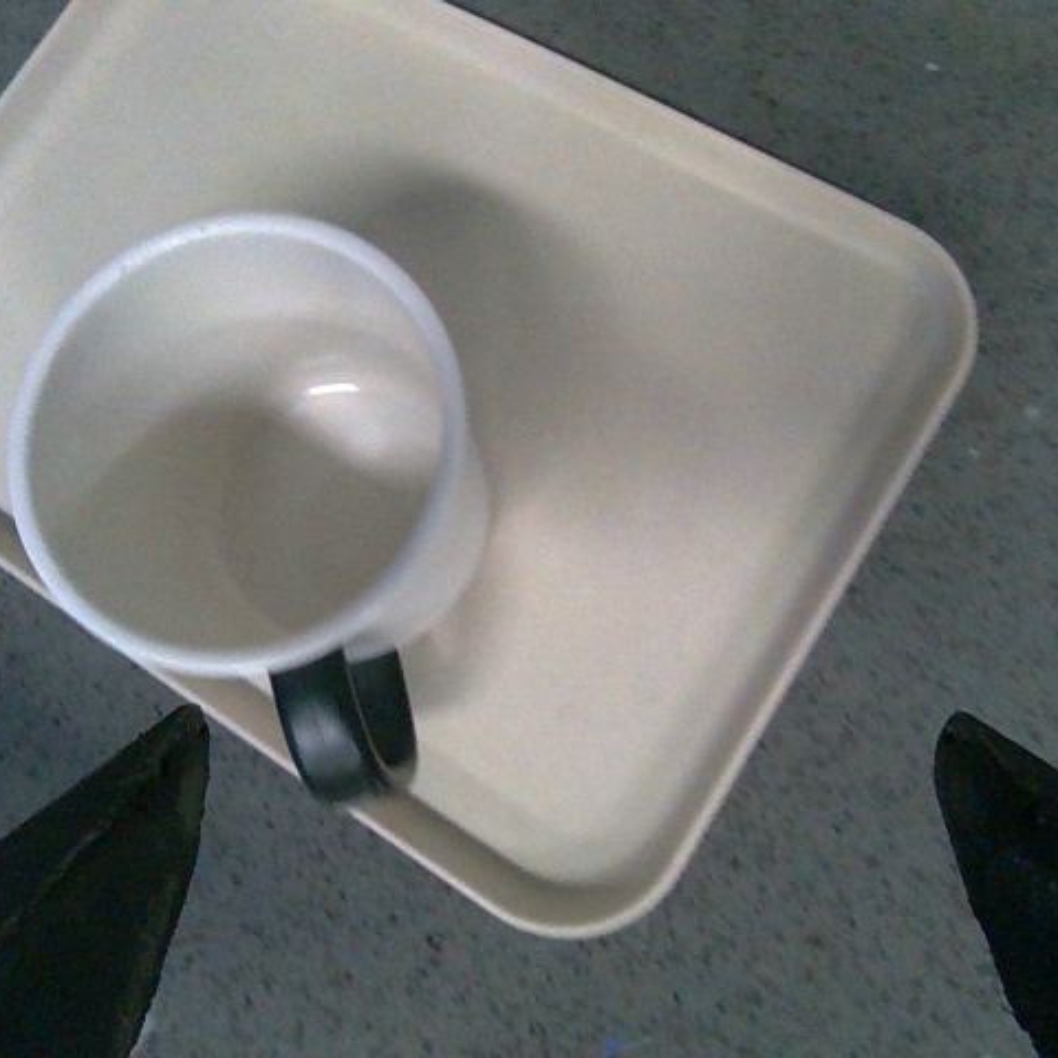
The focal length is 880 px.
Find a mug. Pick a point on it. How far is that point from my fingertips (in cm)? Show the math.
Where the fingertips would meet: pixel (569, 736), depth ~ 10.0 cm
Mug: pixel (247, 483), depth ~ 25.6 cm
Forward = object depth - fingertip depth = 25.6 - 10.0 = 15.6 cm
Right of the fingertips ~ -8.2 cm
Down from the fingertips ~ -3.9 cm
Distance = sqrt(forward**2 + right**2 + down**2) = sqrt(15.6**2 + (-8.2)**2 + (-3.9)**2) = 18.1 cm
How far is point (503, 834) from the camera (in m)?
0.23
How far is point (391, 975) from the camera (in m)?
0.23
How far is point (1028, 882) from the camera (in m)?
0.08
